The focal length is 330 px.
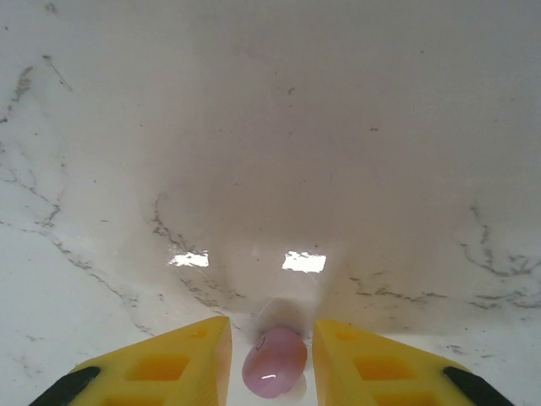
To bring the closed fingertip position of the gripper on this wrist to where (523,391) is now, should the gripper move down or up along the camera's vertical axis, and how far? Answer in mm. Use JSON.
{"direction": "down", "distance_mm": 17}

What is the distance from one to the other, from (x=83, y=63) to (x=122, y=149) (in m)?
0.021

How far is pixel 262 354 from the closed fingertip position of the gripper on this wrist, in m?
0.007

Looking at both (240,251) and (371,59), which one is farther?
(240,251)

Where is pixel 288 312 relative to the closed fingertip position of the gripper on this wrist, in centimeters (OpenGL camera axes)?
(0.5, 0.5, -0.3)

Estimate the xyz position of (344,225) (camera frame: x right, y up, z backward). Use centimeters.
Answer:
(1.8, -0.5, -8.1)

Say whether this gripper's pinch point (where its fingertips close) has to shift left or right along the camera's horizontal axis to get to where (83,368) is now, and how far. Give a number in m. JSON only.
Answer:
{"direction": "left", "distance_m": 0.036}

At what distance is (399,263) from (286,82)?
0.169ft

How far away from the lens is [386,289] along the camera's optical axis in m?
0.087

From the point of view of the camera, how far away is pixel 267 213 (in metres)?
0.083

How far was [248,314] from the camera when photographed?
0.099 m

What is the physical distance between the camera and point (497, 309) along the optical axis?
0.085 m

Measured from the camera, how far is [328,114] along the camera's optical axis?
0.232ft

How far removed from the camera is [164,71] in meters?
0.072

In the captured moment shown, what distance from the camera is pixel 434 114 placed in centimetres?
6.7

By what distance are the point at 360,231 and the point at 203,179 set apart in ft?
0.133

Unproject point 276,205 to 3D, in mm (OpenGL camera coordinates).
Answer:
(2, 0, -82)

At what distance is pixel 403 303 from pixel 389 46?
0.063 metres

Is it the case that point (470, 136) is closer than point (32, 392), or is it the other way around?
point (470, 136)

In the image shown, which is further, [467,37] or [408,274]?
[408,274]

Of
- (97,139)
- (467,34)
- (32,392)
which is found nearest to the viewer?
(467,34)

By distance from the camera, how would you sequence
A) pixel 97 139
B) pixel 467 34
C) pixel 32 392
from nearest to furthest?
pixel 467 34 → pixel 97 139 → pixel 32 392

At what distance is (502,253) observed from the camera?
7.8 cm

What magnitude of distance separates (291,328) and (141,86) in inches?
3.01

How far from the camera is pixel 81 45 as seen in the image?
0.073 m

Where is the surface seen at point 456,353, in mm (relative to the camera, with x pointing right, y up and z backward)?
(52, -41, -93)
